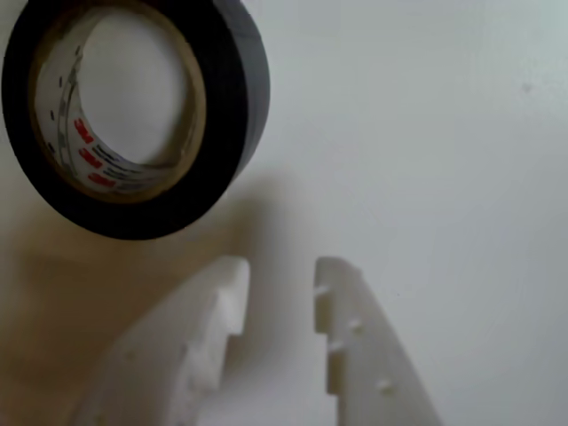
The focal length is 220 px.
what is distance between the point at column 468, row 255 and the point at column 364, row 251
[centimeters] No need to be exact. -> 5 cm
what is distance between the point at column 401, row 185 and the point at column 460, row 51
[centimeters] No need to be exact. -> 6 cm
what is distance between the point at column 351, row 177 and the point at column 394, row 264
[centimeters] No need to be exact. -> 5 cm
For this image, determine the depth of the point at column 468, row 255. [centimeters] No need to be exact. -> 11 cm
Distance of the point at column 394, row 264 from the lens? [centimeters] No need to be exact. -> 12 cm
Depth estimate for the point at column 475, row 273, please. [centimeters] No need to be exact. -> 12 cm
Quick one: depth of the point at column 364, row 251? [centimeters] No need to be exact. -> 12 cm
